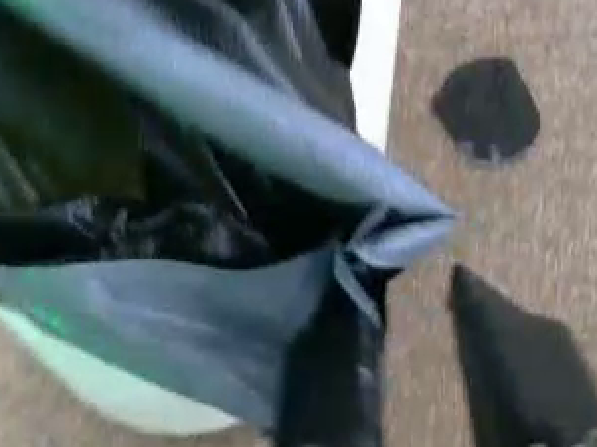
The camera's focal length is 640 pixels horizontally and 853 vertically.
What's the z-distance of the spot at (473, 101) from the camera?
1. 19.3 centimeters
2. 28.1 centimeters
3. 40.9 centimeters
3.
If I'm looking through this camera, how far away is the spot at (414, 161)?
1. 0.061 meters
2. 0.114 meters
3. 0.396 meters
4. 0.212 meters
3.
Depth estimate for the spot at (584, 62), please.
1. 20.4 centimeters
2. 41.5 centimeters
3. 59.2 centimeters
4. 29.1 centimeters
2.
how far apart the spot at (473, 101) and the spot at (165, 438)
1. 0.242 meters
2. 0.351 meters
1.
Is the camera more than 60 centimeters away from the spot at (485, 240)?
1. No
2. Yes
1.
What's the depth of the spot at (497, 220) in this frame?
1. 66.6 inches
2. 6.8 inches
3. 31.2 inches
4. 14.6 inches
4.
